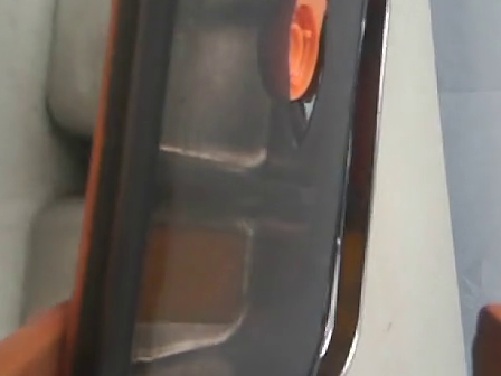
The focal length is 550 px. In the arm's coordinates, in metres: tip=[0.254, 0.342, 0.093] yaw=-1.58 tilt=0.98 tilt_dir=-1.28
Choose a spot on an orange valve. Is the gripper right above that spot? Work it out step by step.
Orange valve: at (311, 6)
Where the gripper would land: (4, 265)
Gap right in the picture ≈ 0.073 m
Gap up in the picture ≈ 0.091 m
Picture right, in the arm's axes = (cos(yaw), sin(yaw)) = (cos(-1.58), sin(-1.58)) = (-0.009, -1.000)
Picture up, in the arm's axes = (-sin(yaw), cos(yaw)) = (1.000, -0.009)
Move = gap right × picture right + gap up × picture up = 0.073 × (-0.009, -1.000) + 0.091 × (1.000, -0.009) = (0.090, -0.074) m
Target = tip + move = (0.254, 0.342) + (0.090, -0.074) = (0.344, 0.268) m
Distance to move = √(0.090² + (-0.074)²) = 0.117 m
Lined up (within 0.02 m)? 0.117 ≥ 0.02, so no
